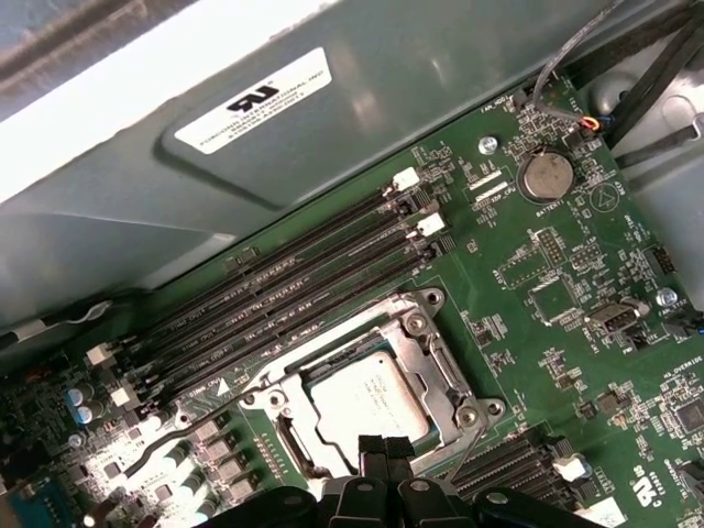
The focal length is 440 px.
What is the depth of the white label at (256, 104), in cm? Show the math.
True size: about 3.0 cm
Endpoints: (189, 145), (327, 63)
Apparent size = sqrt((327 - 189)^2 + (145 - 63)^2) = 161 px
Depth = focal length * true size / apparent size = 440 * 3.0 / 161 = 8.2 cm
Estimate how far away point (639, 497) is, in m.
0.190
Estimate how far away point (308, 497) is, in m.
0.102
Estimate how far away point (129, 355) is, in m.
0.191
